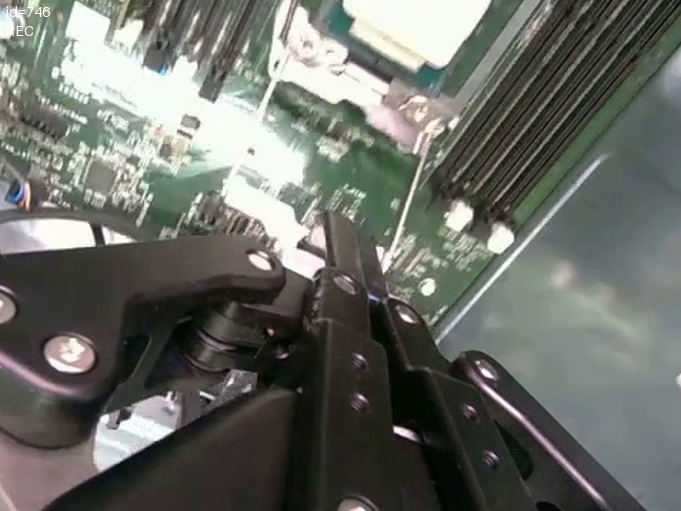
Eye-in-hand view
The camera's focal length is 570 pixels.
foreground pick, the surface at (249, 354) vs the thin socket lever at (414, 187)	The surface at (249, 354).
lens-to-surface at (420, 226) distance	0.25 metres.
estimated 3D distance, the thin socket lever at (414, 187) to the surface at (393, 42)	0.06 metres.
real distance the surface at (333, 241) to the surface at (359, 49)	0.09 metres.
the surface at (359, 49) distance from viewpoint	0.20 metres.
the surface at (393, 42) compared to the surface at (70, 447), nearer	The surface at (70, 447).
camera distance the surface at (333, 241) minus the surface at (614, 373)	-0.03 metres.
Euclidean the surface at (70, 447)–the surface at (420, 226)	0.19 metres.
